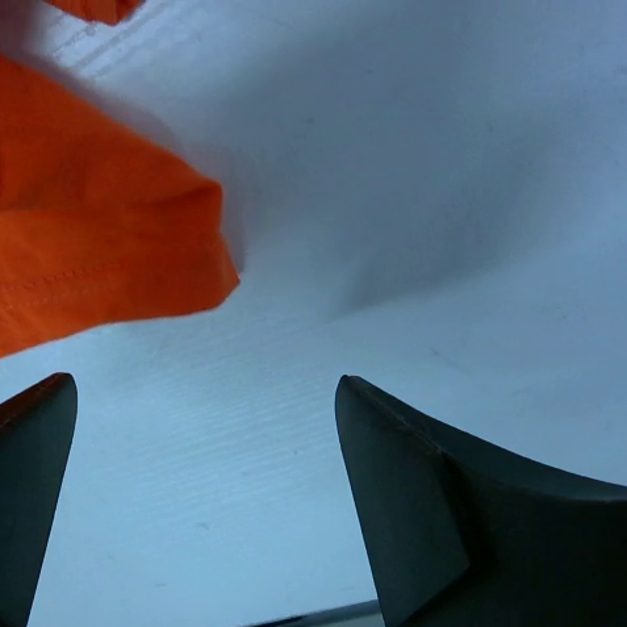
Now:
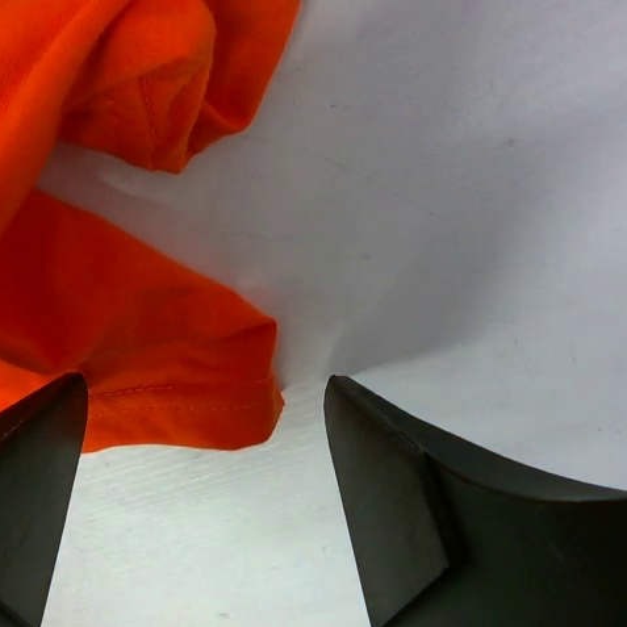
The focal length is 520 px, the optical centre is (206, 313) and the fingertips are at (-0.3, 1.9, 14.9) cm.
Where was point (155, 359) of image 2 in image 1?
[102, 223]
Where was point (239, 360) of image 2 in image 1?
[187, 223]
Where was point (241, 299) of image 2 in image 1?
[182, 161]
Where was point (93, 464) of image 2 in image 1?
[62, 352]
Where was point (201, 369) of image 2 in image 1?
[149, 235]
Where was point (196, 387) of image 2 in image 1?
[147, 256]
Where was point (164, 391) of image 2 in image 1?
[117, 262]
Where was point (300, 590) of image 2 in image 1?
[277, 498]
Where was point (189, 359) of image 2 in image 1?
[135, 223]
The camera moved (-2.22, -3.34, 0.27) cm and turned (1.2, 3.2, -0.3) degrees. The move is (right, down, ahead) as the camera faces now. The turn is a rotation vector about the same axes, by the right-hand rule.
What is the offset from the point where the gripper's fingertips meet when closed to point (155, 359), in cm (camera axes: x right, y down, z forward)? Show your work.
Match in image 1: (102, 223)
Lens distortion: small
Corrected for the turn = (102, 223) rotated by (-1.2, -3.2, 0.3) degrees = (72, 232)
Parallax in y = 232 − 359 = -127 px
Pixels from centre = 232 − 313 = -81 px
Depth = (focal length × move down − pixels from centre × move ahead) / parallax = (520 × (-3.34) − (-81) × 0.27) / (-127) = (-1736.8 − (-21.87)) / (-127) = -1714.93 / (-127) = 13.5 cm
Right of the camera = (x − centre x) × depth / focal length = (155 − 206) × 13.5 / 520 = -1.3 cm
Down from the camera = (y − centre y) × depth / focal length = (359 − 313) × 13.5 / 520 = 1.2 cm
From the fingertips = (right, down, depth) − fingertips = (-1.3, 1.2, 13.5) − (-0.3, 1.9, 14.9) = (-1.0, -0.7, -1.4) cm
Between the fingers? maybe
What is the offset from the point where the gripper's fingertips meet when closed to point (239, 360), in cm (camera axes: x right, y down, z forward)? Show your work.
Match in image 1: (187, 223)
Lens distortion: small
Corrected for the turn = (187, 223) rotated by (-1.2, -3.2, 0.3) degrees = (158, 234)
Parallax in y = 234 − 360 = -126 px
Pixels from centre = 234 − 313 = -79 px
Depth = (focal length × move down − pixels from centre × move ahead) / parallax = (520 × (-3.34) − (-79) × 0.27) / (-126) = (-1736.8 − (-21.33)) / (-126) = -1715.47 / (-126) = 13.6 cm
Right of the camera = (x − centre x) × depth / focal length = (239 − 206) × 13.6 / 520 = 0.9 cm
Down from the camera = (y − centre y) × depth / focal length = (360 − 313) × 13.6 / 520 = 1.2 cm
From the fingertips = (right, down, depth) − fingertips = (0.9, 1.2, 13.6) − (-0.3, 1.9, 14.9) = (1.2, -0.7, -1.3) cm
Between the fingers? maybe
